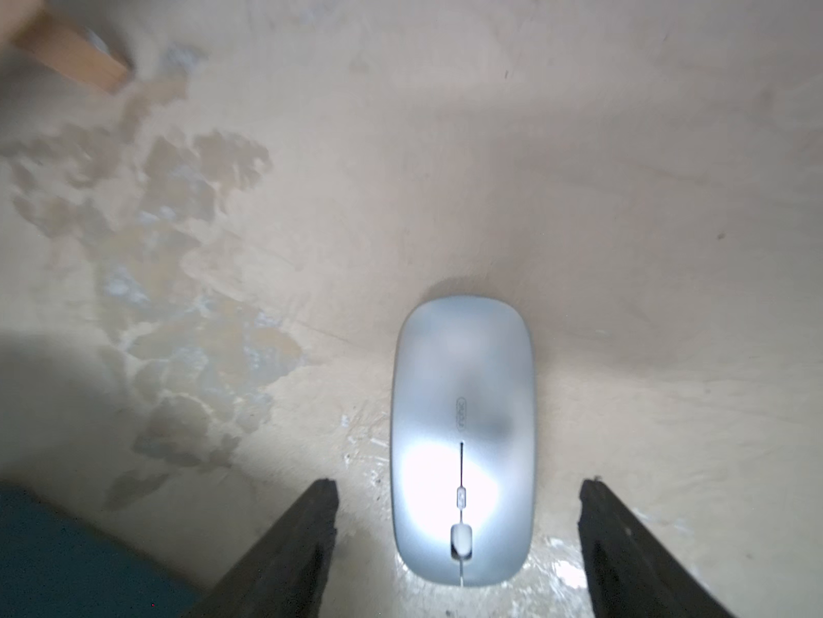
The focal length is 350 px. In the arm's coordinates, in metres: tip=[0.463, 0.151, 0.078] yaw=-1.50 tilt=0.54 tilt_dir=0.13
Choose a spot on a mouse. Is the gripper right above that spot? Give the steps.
Mouse: at (462, 462)
Where the gripper would land: (464, 455)
Gap right in the picture ≈ -0.001 m
Gap up in the picture ≈ -0.003 m
Picture right, in the arm's axes = (cos(yaw), sin(yaw)) = (cos(-1.50), sin(-1.50)) = (0.071, -0.997)
Picture up, in the arm's axes = (-sin(yaw), cos(yaw)) = (0.997, 0.071)
Move = gap right × picture right + gap up × picture up = -0.001 × (0.071, -0.997) + (-0.003) × (0.997, 0.071) = (-0.003, 0.001) m
Target = tip + move = (0.463, 0.151) + (-0.003, 0.001) = (0.460, 0.152) m
Distance to move = √((-0.003)² + 0.001²) = 0.003 m
Lined up (within 0.02 m)? 0.003 < 0.02, so yes
